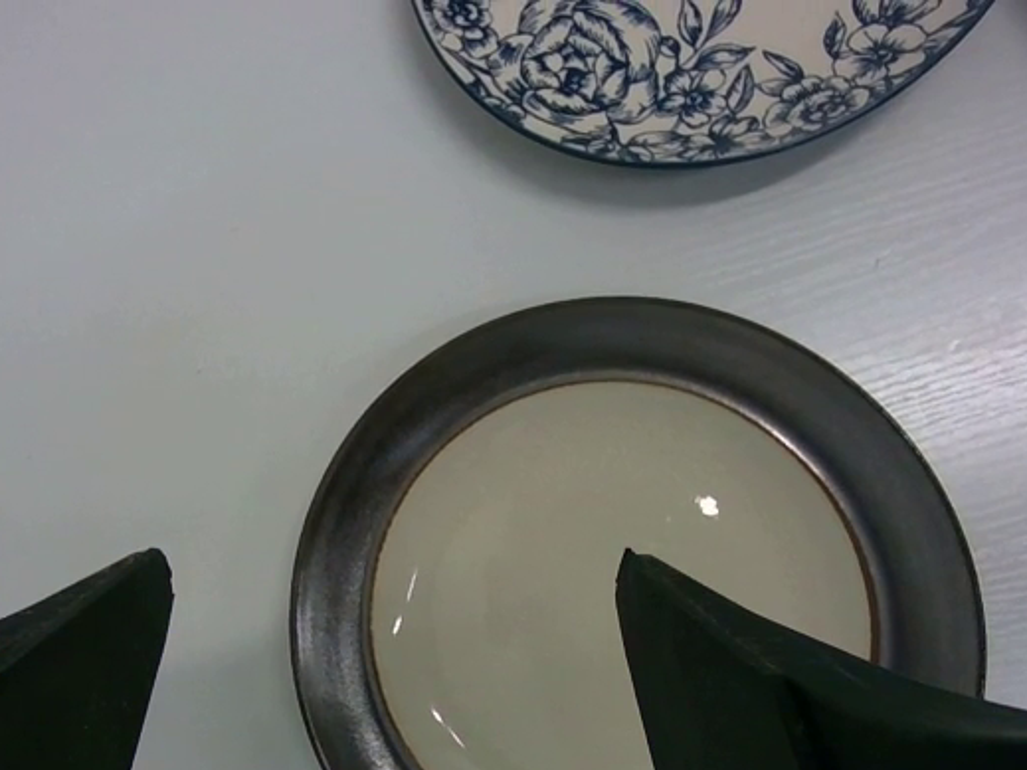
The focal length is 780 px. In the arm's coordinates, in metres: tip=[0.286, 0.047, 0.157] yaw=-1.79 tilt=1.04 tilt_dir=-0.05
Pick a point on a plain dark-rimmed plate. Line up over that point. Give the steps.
Plain dark-rimmed plate: pixel (537, 596)
Spot straight below the gripper: (512, 577)
Error right in the picture ≈ 0.009 m
Error up in the picture ≈ -0.006 m
Picture right, in the arm's axes = (cos(yaw), sin(yaw)) = (cos(-1.79), sin(-1.79)) = (-0.217, -0.976)
Picture up, in the arm's axes = (-sin(yaw), cos(yaw)) = (0.976, -0.217)
Move = error right × picture right + error up × picture up = 0.009 × (-0.217, -0.976) + (-0.006) × (0.976, -0.217) = (-0.008, -0.007) m
Target = tip + move = (0.286, 0.047) + (-0.008, -0.007) = (0.278, 0.040) m
Distance to move = √((-0.008)² + (-0.007)²) = 0.011 m
Lined up to begin with (within 0.02 m)? 0.011 < 0.02, so yes
